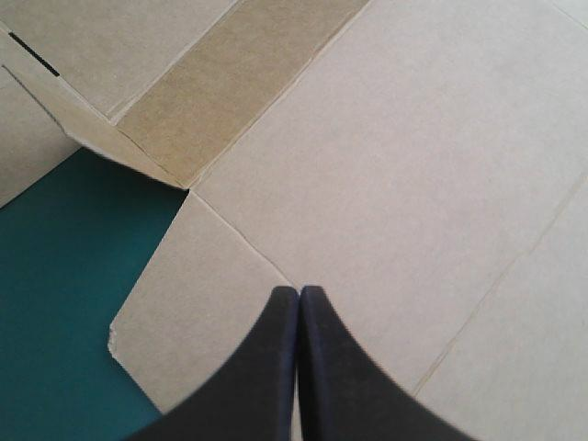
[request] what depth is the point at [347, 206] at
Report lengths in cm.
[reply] 31.1 centimetres
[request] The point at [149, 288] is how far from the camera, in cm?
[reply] 28.5 centimetres
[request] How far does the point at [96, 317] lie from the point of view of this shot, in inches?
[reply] 10.8 inches
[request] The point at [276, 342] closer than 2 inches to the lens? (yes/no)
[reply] no
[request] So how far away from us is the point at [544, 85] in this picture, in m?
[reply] 0.364 metres
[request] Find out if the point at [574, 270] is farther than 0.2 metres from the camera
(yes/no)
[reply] yes
